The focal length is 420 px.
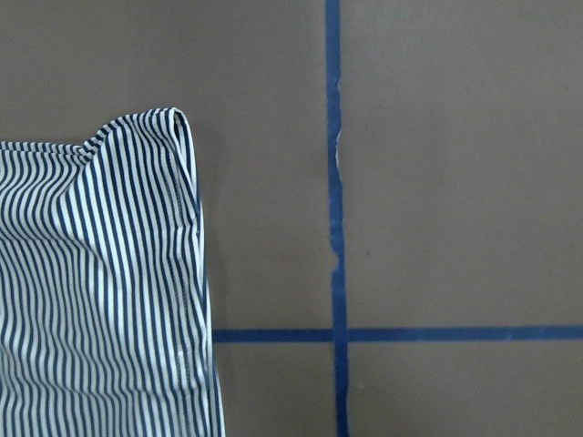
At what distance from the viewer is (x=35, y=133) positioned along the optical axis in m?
0.311

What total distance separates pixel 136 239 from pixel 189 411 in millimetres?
124

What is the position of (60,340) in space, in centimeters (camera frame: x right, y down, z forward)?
(-16.6, 8.8, 30.0)

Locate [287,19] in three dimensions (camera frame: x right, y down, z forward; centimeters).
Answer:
(-0.4, -13.8, 29.4)

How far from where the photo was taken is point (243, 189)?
299 millimetres

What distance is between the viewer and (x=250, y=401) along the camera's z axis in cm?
30.1

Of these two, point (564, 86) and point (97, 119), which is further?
point (97, 119)

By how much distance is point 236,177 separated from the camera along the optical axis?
0.299 meters

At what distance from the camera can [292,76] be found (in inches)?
11.59

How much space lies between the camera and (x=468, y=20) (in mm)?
284

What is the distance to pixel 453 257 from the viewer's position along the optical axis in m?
0.288

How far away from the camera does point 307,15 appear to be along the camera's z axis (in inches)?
11.53

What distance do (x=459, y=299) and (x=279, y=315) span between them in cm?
12.5

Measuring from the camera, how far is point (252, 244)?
29.9cm

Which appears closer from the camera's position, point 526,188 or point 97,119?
point 526,188

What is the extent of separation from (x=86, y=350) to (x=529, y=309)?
1.010 feet

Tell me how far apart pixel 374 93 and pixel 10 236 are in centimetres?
27.5

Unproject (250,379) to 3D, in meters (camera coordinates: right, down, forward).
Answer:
(-0.030, 0.116, 0.301)

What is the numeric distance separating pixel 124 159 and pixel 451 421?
288mm

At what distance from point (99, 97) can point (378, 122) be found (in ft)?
0.660
